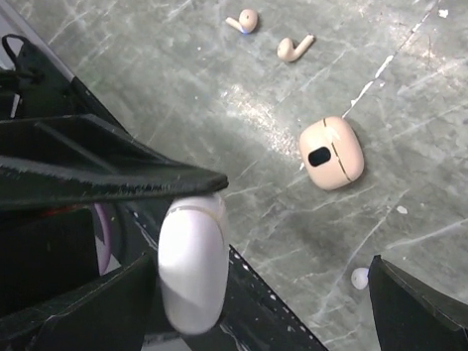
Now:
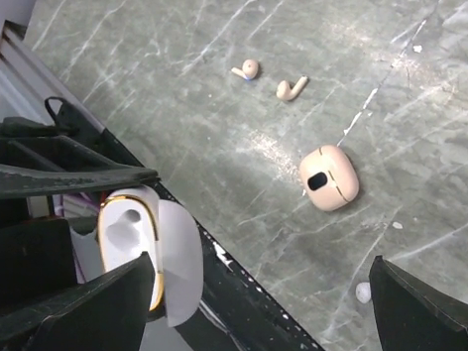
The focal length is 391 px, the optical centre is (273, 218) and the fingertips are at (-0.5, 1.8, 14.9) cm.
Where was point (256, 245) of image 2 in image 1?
[244, 220]
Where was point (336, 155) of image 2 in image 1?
[342, 128]
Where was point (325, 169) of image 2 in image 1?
[329, 143]
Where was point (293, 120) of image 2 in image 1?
[295, 84]
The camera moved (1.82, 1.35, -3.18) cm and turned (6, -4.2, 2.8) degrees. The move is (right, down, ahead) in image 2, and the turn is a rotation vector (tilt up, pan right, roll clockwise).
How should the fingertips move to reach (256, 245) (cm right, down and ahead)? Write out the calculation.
Same point in image 1: (244, 220)
Lens distortion: small
Without the rotation = (244, 220) rotated by (-6, 4.2, -2.8) degrees = (274, 262)
Parallax in x = 274 - 256 = 18 px
Pixels from centre = 274 - 273 = 1 px
Depth = (focal length * move right - pixels from centre * move ahead) / parallax = (391 * 1.82 - 1 * (-3.18)) / 18 = (711.62 - (-3.18)) / 18 = 714.8 / 18 = 39.7 cm
Right of the camera = (x - centre x) * depth / focal length = (256 - 273) * 39.7 / 391 = -1.7 cm
Down from the camera = (y - centre y) * depth / focal length = (245 - 218) * 39.7 / 391 = 2.7 cm
From the fingertips = (right, down, depth) - fingertips = (-1.7, 2.7, 39.7) - (-0.5, 1.8, 14.9) = (-1.2, 0.9, 24.8) cm
Is that point where the fingertips would close? no
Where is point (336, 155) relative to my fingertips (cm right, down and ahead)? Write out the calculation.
Same point in image 1: (342, 128)
Lens distortion: small
Without the rotation = (342, 128) rotated by (-6, 4.2, -2.8) degrees = (367, 165)
Parallax in x = 367 - 336 = 31 px
Pixels from centre = 367 - 273 = 94 px
Depth = (focal length * move right - pixels from centre * move ahead) / parallax = (391 * 1.82 - 94 * (-3.18)) / 31 = (711.62 - (-298.92)) / 31 = 1010.54 / 31 = 32.6 cm
Right of the camera = (x - centre x) * depth / focal length = (336 - 273) * 32.6 / 391 = 5.3 cm
Down from the camera = (y - centre y) * depth / focal length = (155 - 218) * 32.6 / 391 = -5.3 cm
From the fingertips = (right, down, depth) - fingertips = (5.3, -5.3, 32.6) - (-0.5, 1.8, 14.9) = (5.8, -7.1, 17.7) cm
Is that point where the fingertips would close? no
